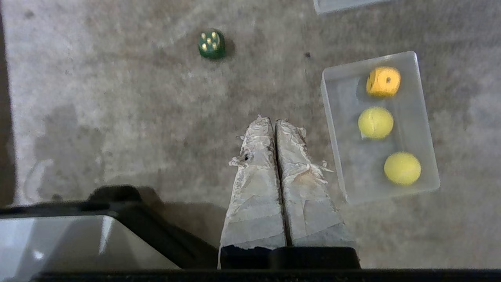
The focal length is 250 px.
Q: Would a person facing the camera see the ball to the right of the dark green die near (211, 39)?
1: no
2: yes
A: 1: no
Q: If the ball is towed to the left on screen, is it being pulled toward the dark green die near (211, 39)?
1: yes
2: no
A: 1: yes
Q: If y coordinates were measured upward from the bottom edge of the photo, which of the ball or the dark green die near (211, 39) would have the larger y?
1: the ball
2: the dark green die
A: 2: the dark green die
